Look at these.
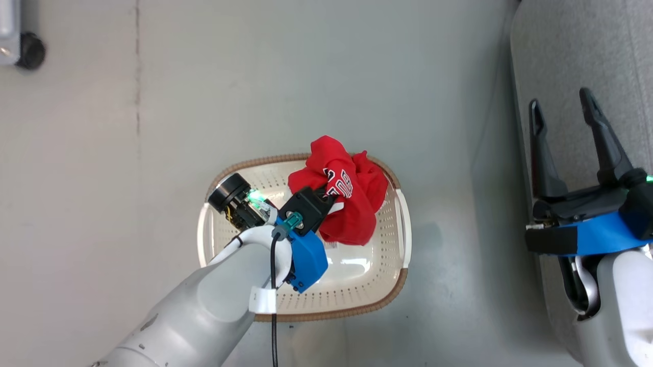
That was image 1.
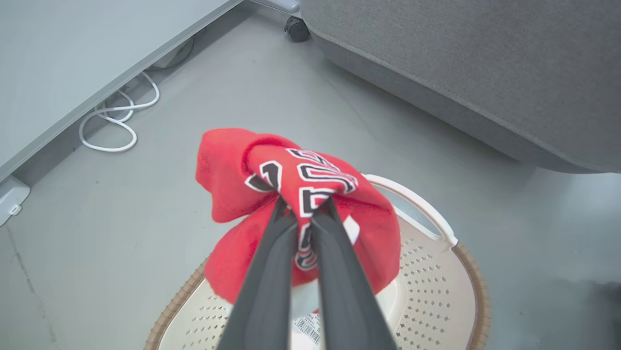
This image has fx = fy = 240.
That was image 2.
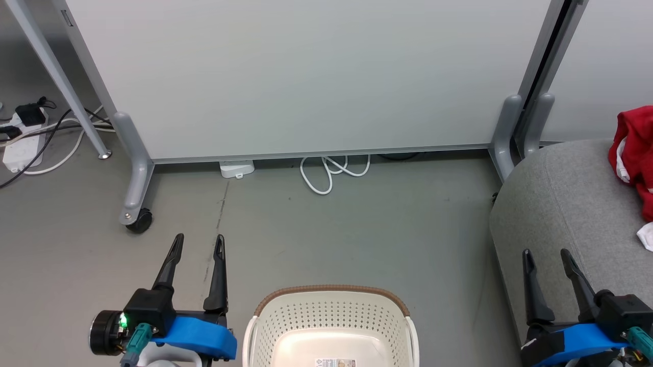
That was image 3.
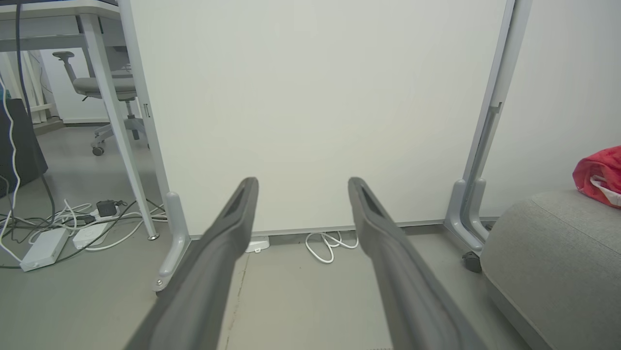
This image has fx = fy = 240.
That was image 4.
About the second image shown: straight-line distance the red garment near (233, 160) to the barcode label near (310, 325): 12.4 in
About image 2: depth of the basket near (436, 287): 10.3 in
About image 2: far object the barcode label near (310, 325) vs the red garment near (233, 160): the barcode label
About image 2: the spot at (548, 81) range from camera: 9.9 in
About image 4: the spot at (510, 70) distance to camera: 26.8 in
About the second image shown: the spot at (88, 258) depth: 15.2 in
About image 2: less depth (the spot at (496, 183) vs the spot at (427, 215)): the spot at (427, 215)
